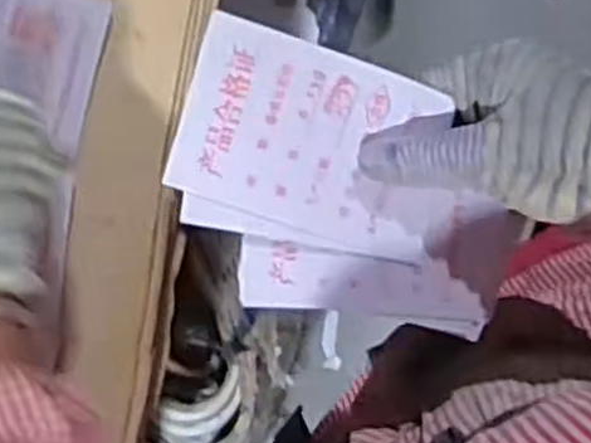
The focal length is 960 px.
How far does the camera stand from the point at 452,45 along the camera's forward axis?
4.847ft

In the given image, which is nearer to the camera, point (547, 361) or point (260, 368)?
point (547, 361)

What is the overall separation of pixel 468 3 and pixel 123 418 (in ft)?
3.64

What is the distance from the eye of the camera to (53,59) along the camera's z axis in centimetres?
46.6

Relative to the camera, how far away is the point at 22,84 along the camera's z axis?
0.46m

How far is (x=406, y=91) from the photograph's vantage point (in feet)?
1.33

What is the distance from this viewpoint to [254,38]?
40.6cm

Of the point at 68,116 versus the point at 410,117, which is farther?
the point at 68,116

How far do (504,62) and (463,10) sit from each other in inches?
43.21

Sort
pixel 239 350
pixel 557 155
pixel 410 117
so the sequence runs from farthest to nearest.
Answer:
pixel 239 350 → pixel 410 117 → pixel 557 155

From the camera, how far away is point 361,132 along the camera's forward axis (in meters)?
0.41

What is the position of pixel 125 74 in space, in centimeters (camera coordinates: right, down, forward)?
(-8.2, -7.0, 46.6)

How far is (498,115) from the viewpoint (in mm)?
385

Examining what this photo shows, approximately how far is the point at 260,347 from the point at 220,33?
0.49m

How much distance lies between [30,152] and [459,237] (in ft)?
0.61

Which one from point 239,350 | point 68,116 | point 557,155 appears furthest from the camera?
point 239,350

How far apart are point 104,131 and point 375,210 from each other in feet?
0.46

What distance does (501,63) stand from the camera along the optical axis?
0.39 meters

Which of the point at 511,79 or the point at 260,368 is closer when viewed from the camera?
the point at 511,79

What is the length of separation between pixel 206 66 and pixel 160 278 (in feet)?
0.39

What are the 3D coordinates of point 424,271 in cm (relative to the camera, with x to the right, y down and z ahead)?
(5.8, 2.3, 43.0)

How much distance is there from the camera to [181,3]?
1.536 ft

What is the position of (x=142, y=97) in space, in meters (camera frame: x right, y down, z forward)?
(-0.074, -0.059, 0.465)
